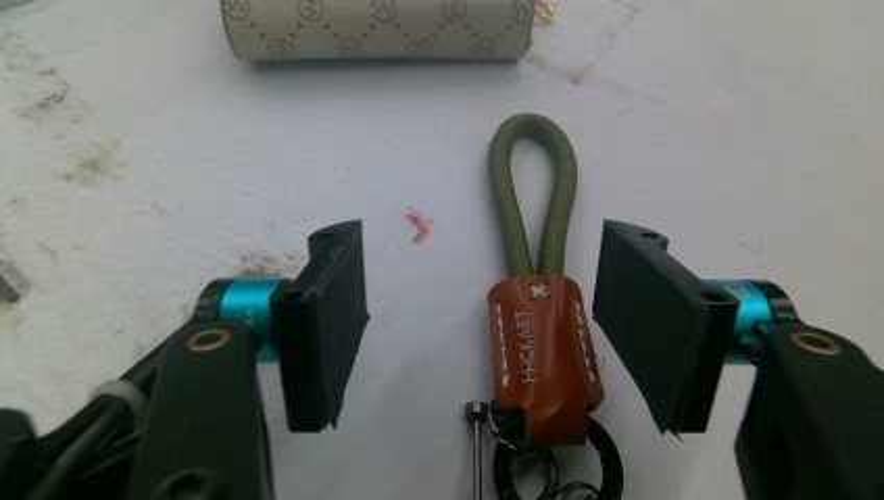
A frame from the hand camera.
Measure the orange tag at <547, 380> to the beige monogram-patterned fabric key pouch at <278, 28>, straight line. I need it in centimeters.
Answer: 14.2
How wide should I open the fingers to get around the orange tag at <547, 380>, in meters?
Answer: 0.023
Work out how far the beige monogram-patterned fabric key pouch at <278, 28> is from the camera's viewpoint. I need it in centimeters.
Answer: 15.4
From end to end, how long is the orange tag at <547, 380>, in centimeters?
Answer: 4.0
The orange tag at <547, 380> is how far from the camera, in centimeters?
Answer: 10.2
